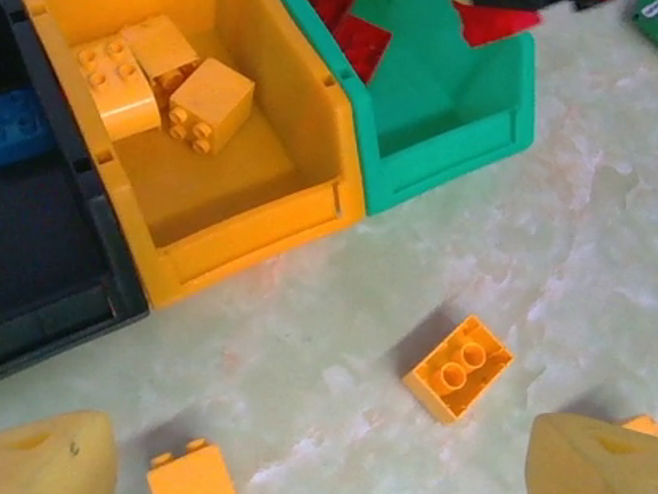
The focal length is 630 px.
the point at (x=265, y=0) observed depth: 32 centimetres
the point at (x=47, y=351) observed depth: 28 centimetres
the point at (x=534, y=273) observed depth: 38 centimetres
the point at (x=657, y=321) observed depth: 38 centimetres
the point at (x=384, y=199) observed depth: 34 centimetres
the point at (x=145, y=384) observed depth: 31 centimetres
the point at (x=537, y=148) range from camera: 42 centimetres
